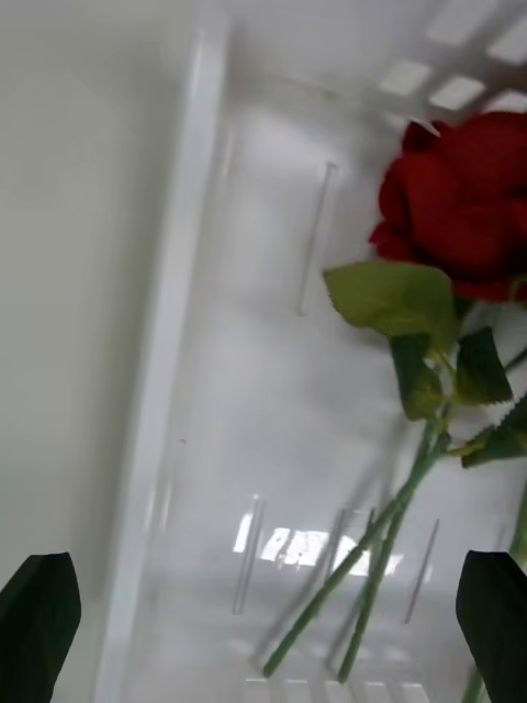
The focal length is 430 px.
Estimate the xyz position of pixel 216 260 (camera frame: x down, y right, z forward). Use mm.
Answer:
(-44, -20, 206)

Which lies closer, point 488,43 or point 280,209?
point 488,43

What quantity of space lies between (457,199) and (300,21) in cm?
8.8

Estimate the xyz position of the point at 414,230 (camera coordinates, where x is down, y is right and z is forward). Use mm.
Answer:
(-50, 63, 174)

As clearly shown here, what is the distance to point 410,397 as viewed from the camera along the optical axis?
7.30 inches

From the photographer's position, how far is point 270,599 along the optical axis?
24.8 cm

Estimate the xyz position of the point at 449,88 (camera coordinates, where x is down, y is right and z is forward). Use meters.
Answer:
(-0.111, 0.080, 0.179)

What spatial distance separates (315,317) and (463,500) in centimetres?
14.5

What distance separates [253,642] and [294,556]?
6.0 cm

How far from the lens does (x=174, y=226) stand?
0.575 ft

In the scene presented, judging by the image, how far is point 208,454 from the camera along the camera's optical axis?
22.6 centimetres

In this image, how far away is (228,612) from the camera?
9.69 inches

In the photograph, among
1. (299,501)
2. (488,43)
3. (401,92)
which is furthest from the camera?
(299,501)

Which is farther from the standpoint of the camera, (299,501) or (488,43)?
(299,501)

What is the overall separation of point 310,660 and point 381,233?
250 mm

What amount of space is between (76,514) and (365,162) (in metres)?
0.23

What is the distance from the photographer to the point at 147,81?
194mm

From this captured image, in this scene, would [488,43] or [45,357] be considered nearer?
[488,43]

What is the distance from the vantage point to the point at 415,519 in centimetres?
25.1

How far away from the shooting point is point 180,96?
0.647 ft

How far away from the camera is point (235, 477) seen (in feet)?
0.76

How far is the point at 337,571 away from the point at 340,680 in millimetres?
70

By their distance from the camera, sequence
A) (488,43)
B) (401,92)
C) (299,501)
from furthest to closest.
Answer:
(299,501)
(401,92)
(488,43)
